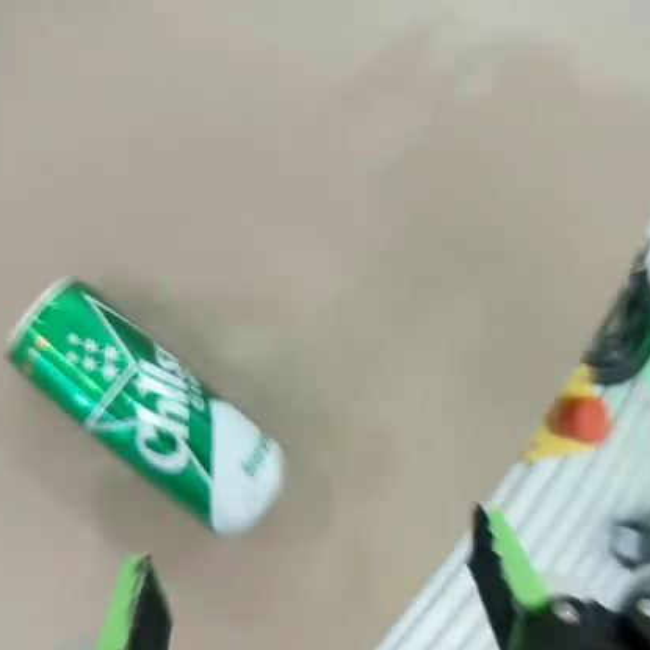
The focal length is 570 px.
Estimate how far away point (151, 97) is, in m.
0.28
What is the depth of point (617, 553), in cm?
50.0
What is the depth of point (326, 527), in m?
0.31
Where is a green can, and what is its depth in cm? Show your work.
Location: (116, 382)
Endpoints: (29, 308), (268, 508)
Apparent size = sqrt((268 - 29)**2 + (508 - 308)**2) = 312 px
True size ~ 13.8 cm
Distance from the camera = focal length * true size / apparent size = 570 * 13.8 / 312 = 25.2 cm
